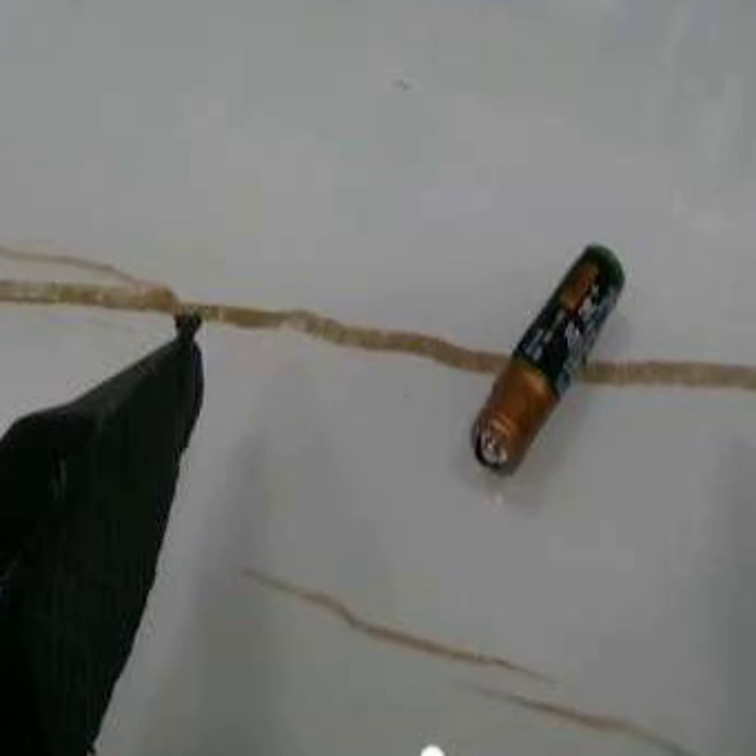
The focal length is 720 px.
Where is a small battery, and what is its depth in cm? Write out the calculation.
Pixel: (546, 358)
Endpoints: (519, 340), (575, 376)
Size in the image = sqrt((575 - 519)**2 + (376 - 340)**2) = 67 px
True size ~ 1.1 cm
Distance = focal length * true size / size in the image = 720 * 1.1 / 67 = 11.8 cm
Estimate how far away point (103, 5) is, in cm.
21.8
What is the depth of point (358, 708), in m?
0.107
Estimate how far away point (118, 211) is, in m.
0.168
